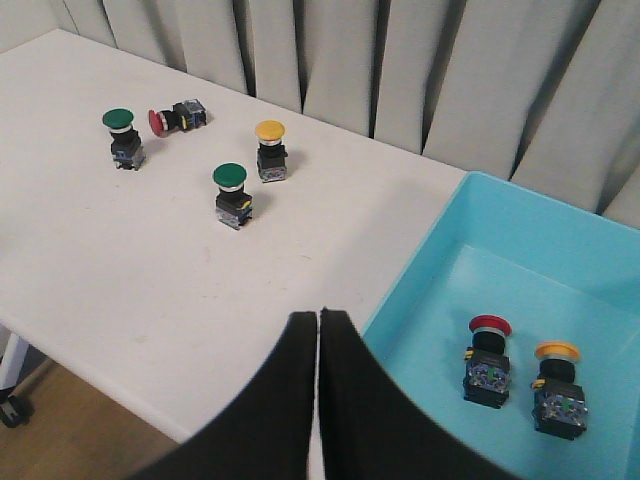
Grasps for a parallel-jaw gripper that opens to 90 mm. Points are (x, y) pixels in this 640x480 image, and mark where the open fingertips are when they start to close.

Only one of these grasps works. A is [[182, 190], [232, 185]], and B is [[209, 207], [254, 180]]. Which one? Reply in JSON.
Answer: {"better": "B", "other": "finger_hits_object"}

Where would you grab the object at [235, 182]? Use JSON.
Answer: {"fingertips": [[207, 196], [257, 190]]}

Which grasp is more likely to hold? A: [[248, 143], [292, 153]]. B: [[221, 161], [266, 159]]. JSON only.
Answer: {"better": "A", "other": "finger_hits_object"}

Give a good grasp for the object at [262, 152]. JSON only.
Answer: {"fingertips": [[249, 148], [292, 146]]}

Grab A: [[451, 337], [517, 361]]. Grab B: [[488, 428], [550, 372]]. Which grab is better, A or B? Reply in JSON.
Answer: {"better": "A", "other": "slips"}

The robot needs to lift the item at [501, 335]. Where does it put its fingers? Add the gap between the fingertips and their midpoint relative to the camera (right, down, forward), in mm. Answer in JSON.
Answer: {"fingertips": [[450, 356], [514, 373]], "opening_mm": 59, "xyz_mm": [157, 129, 470]}

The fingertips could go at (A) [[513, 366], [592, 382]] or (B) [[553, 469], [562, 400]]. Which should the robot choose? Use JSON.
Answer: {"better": "A", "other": "finger_hits_object"}

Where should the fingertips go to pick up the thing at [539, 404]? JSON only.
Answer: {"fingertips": [[518, 375], [591, 433]]}

